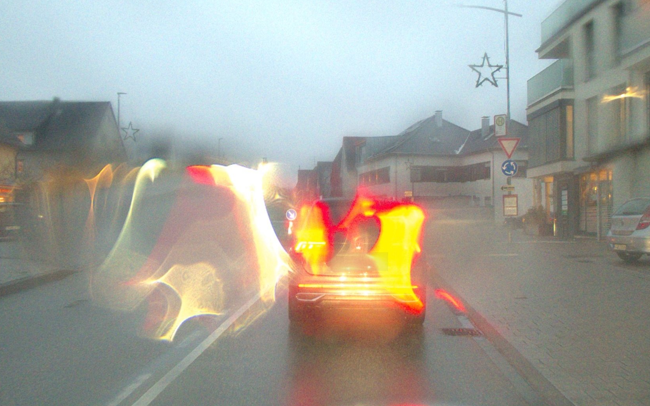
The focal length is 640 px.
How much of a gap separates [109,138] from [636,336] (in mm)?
69012

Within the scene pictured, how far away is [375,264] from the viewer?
765 cm

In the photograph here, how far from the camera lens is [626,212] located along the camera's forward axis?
549 inches

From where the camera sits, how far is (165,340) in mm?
7299

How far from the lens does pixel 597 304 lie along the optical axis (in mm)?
9211

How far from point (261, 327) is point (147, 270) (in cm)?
735

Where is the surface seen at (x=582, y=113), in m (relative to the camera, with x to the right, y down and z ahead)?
(11.47, -3.80, 28.22)

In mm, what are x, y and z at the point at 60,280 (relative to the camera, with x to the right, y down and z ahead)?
(-5191, 1452, 12485)

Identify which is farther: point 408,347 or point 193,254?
point 193,254

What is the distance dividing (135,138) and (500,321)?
36506mm

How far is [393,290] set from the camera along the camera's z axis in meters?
7.57

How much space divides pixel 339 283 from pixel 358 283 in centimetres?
22

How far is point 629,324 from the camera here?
304 inches

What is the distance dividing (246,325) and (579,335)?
13.3 feet

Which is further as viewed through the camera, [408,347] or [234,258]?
[234,258]

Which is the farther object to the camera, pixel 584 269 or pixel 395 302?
pixel 584 269

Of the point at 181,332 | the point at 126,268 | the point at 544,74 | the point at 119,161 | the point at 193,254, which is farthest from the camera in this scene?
the point at 119,161

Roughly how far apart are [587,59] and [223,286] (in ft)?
73.0

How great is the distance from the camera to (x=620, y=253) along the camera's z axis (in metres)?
14.1

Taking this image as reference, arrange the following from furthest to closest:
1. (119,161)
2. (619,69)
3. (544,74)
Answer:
(119,161), (619,69), (544,74)

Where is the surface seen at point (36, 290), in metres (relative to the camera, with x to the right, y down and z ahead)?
(-5.10, 1.47, 11.28)

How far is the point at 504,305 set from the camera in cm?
966

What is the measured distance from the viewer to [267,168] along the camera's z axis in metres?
25.7
